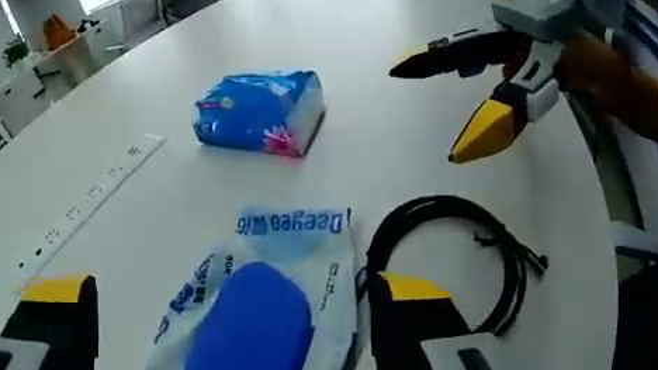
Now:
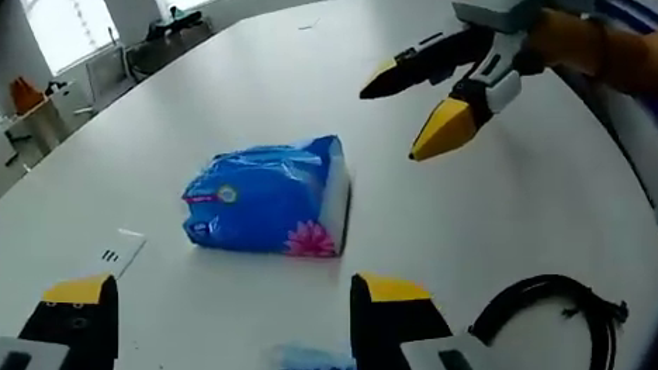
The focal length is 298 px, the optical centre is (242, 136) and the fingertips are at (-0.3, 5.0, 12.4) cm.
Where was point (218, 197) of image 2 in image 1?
[220, 104]
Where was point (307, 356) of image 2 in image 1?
[261, 211]
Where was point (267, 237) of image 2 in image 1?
[252, 137]
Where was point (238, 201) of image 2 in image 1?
[234, 108]
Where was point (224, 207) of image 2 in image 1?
[224, 112]
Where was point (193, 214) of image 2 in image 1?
[202, 117]
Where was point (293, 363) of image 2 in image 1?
[250, 215]
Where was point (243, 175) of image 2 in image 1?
[240, 89]
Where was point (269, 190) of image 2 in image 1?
[256, 101]
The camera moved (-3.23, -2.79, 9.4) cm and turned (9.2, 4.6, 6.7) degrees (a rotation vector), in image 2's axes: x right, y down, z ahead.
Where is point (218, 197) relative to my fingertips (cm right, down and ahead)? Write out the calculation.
Same point in image 1: (220, 104)
Lens distortion: small
Without the rotation = (220, 104) rotated by (-9.2, -4.6, -6.7) degrees = (195, 156)
Parallax in y = 156 - 197 = -41 px
Pixels from centre = 156 - 136 = 20 px
Depth = (focal length * move down - pixels from centre * move ahead) / parallax = (298 * (-2.79) - 20 * 9.4) / (-41) = (-831.42 - 188) / (-41) = -1019.42 / (-41) = 24.9 cm
Right of the camera = (x - centre x) * depth / focal length = (218 - 242) * 24.9 / 298 = -2.0 cm
Down from the camera = (y - centre y) * depth / focal length = (197 - 136) * 24.9 / 298 = 5.1 cm
From the fingertips = (right, down, depth) - fingertips = (-2.0, 5.1, 24.9) - (-0.3, 5.0, 12.4) = (-1.7, 0.1, 12.5) cm
Between the fingers? no
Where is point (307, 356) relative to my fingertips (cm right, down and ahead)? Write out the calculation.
Same point in image 1: (261, 211)
Lens distortion: too large to triangulate
Depth ~ 13.5 cm
Right of the camera ~ 3.8 cm
Down from the camera ~ 12.7 cm
From the fingertips = (right, down, depth) - fingertips = (3.8, 12.7, 13.5) - (-0.3, 5.0, 12.4) = (4.1, 7.7, 1.1) cm
Between the fingers? no
